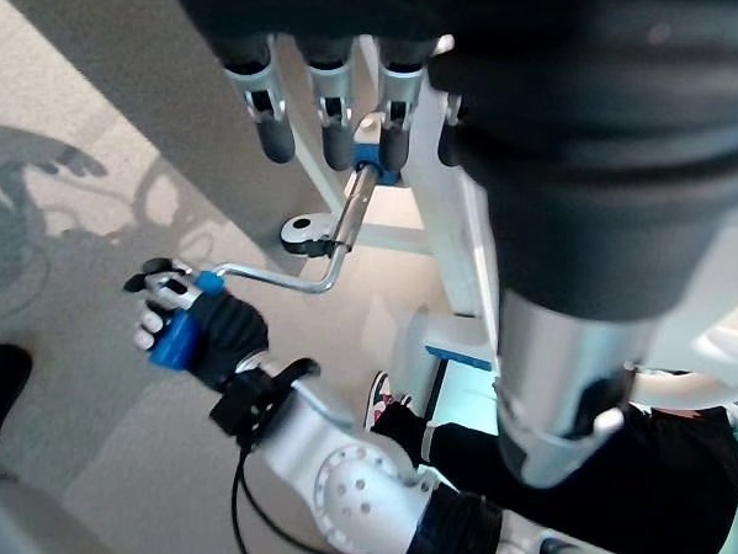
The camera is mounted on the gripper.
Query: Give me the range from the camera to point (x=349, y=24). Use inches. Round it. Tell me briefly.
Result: Around 3 inches.
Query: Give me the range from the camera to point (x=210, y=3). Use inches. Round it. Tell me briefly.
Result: Around 3 inches.
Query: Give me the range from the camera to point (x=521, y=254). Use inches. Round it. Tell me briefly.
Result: Around 3 inches.
